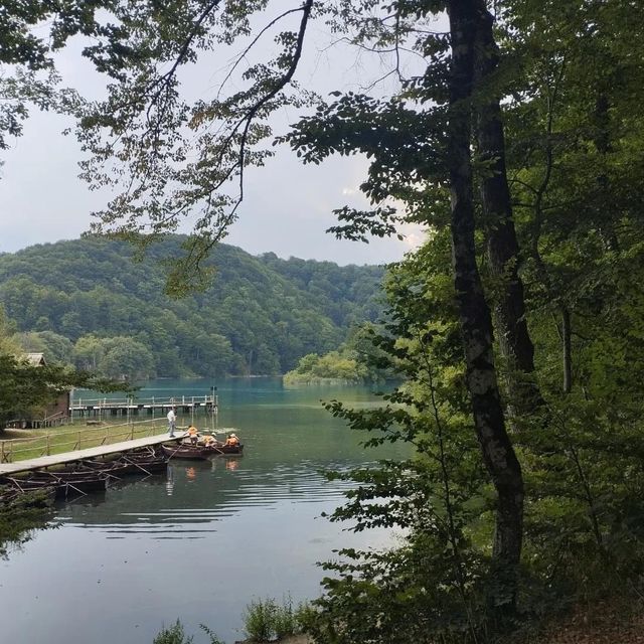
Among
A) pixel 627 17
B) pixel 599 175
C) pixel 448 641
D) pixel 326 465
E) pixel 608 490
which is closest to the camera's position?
pixel 448 641

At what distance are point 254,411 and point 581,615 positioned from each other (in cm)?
5736

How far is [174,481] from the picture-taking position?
26.0m

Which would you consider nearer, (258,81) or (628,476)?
(628,476)

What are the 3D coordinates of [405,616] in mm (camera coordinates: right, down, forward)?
(635, 2252, 4457)

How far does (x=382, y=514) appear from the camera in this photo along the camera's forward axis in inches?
188

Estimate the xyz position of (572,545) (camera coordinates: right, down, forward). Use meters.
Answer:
(2.26, 2.02, 5.26)

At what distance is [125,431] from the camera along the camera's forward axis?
41562mm

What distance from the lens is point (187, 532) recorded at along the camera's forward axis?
1738cm

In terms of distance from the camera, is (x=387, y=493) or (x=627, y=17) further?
(x=627, y=17)

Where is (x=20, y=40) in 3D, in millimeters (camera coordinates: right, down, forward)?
(-3286, -3066, 6352)

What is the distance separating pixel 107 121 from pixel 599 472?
6730mm

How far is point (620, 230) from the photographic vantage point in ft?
24.4

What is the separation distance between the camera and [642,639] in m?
3.72

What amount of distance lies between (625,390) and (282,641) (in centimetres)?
585

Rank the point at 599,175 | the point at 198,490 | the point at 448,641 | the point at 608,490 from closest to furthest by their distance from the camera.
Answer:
the point at 448,641, the point at 608,490, the point at 599,175, the point at 198,490

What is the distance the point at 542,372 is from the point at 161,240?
5922mm

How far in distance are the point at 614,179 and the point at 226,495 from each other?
62.8 ft

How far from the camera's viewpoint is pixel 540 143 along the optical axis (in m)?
6.90

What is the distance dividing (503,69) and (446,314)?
2.06 metres

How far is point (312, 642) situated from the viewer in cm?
526

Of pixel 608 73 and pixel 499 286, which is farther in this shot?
pixel 608 73

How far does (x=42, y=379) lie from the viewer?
6102mm
